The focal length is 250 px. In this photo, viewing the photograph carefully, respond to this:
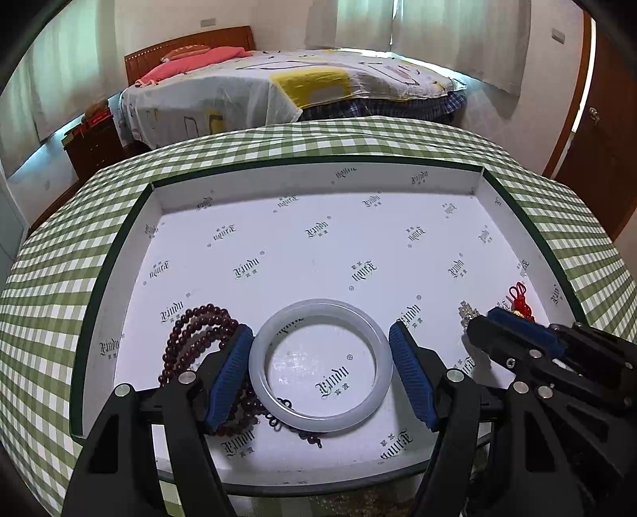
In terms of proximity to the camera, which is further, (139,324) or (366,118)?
(366,118)

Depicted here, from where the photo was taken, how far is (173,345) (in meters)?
0.115

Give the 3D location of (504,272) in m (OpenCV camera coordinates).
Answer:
(0.151, 0.005, 0.160)

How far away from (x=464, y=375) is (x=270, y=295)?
11.4 cm

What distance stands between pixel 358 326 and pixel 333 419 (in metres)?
0.051

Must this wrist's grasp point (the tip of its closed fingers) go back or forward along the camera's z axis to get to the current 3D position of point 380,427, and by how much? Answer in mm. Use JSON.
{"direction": "back", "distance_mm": 30}

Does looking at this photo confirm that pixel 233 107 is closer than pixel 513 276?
No

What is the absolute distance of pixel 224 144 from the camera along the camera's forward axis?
0.969 feet

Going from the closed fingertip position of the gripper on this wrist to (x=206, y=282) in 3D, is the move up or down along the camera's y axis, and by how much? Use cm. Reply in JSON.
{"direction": "up", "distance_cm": 2.3}

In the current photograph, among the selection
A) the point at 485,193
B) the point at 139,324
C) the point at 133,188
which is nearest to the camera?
the point at 139,324

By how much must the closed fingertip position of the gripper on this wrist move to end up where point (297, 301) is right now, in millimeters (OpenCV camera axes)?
(-14, -14, 14)

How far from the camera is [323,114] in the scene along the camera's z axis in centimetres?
47.1

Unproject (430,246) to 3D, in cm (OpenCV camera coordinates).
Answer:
(8.4, -1.5, 17.5)

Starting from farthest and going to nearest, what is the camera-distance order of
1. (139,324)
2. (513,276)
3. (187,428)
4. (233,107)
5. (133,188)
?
(233,107) > (133,188) > (513,276) > (139,324) > (187,428)

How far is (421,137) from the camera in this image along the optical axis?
0.369 m

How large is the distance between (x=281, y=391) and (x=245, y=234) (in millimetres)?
116

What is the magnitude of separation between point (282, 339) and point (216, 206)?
5.38 inches

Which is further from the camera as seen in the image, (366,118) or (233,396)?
(366,118)

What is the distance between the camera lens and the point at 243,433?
96 mm

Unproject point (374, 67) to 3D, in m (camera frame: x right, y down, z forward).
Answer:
(0.198, -0.753, 0.684)

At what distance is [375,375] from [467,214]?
17.8cm

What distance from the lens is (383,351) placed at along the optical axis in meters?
0.117

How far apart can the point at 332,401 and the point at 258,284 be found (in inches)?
3.29

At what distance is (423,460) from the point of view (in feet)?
0.285

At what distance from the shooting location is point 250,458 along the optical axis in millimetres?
88

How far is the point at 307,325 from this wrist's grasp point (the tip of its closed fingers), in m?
0.009

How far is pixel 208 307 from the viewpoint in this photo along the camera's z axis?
0.133m
